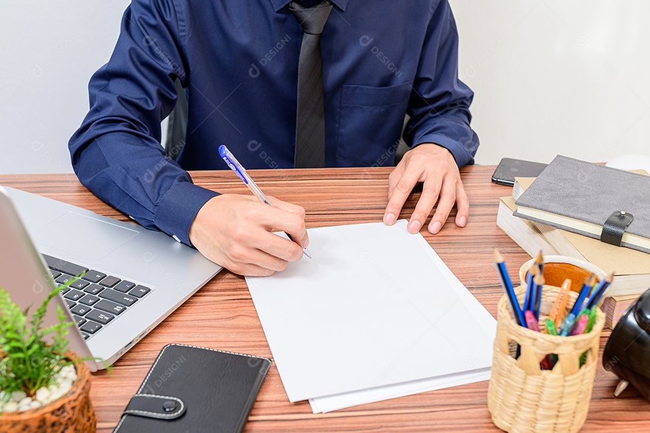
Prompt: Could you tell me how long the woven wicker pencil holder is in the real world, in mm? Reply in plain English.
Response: around 124 mm

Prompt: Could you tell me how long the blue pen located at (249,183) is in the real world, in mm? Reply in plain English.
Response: around 171 mm

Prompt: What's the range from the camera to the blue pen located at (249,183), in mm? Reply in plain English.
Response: The depth is 905 mm.

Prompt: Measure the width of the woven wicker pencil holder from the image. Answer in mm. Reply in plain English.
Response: Roughly 86 mm.

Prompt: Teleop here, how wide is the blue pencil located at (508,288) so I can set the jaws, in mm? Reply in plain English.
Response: I'd say 8 mm.

